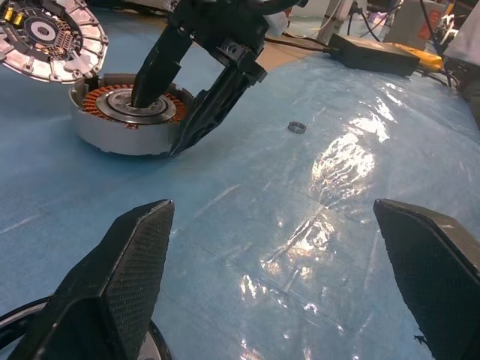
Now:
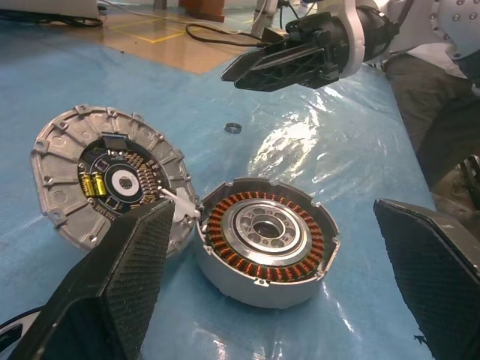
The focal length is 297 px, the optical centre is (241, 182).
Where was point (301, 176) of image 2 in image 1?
[372, 189]
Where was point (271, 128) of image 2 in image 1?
[337, 133]
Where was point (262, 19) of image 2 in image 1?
[330, 26]
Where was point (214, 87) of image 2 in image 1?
[278, 84]
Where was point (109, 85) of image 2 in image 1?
hidden
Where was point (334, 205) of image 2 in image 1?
hidden
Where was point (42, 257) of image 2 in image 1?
[81, 234]
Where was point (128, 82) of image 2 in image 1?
[191, 69]
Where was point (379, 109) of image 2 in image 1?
[458, 130]
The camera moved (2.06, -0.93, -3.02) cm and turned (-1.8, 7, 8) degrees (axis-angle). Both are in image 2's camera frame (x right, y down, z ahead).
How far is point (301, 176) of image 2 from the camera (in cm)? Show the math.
In image 1: (372, 189)
Lens distortion: small
With the camera's turn undone = (372, 189) rotated by (1.8, -7, -8) degrees = (330, 165)
Disparity in x = 330 − 301 = 29 px
Pixels from centre = 330 − 241 = 89 px
Depth = (focal length × move right − pixels from centre × move ahead) ÷ disparity = (297 × 2.06 − 89 × (-3.02)) ÷ 29 = (611.82 − (-268.78)) ÷ 29 = 880.6 ÷ 29 = 30.4 cm
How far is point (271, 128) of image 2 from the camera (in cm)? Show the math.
In image 1: (337, 133)
Lens distortion: small
With the camera's turn undone = (337, 133) rotated by (1.8, -7, -8) degrees = (291, 115)
Disparity in x = 291 − 271 = 20 px
Pixels from centre = 291 − 241 = 50 px
Depth = (focal length × move right − pixels from centre × move ahead) ÷ disparity = (297 × 2.06 − 50 × (-3.02)) ÷ 20 = (611.82 − (-151)) ÷ 20 = 762.82 ÷ 20 = 38.1 cm
